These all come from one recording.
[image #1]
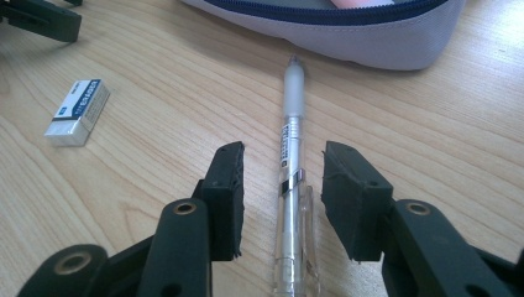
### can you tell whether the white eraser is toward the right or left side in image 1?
left

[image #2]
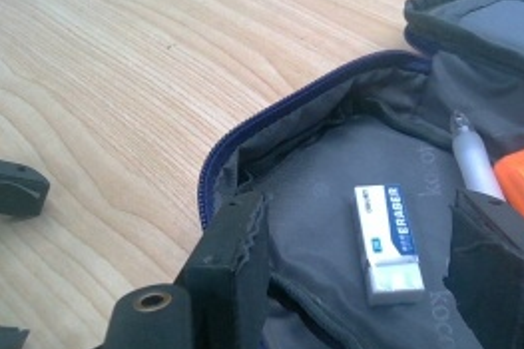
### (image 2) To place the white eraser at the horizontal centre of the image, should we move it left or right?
left

